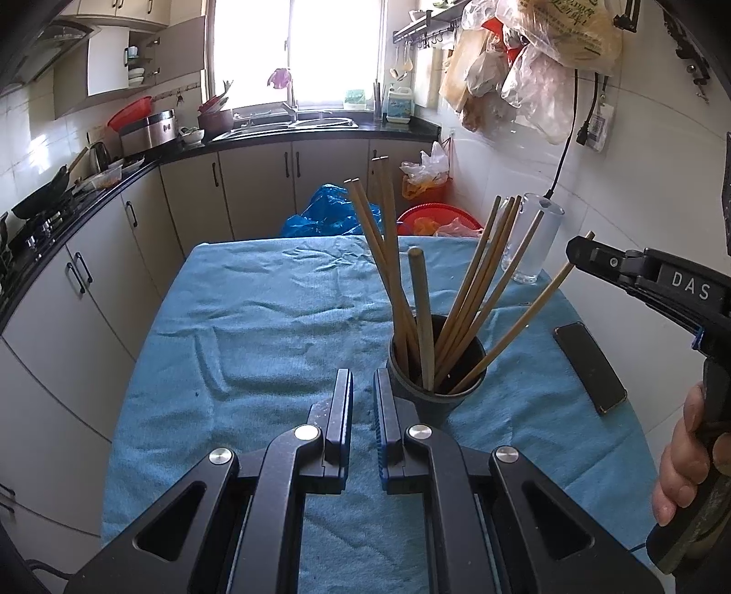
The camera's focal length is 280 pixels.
### Find the distance between the spot at column 480, row 137 and the camera.
Approx. 837 mm

### distance the spot at column 480, row 137 and the spot at column 570, row 460
Approx. 1025 mm

### I need to know which is nearer the camera, the spot at column 369, row 148 or the spot at column 570, row 460.
The spot at column 570, row 460

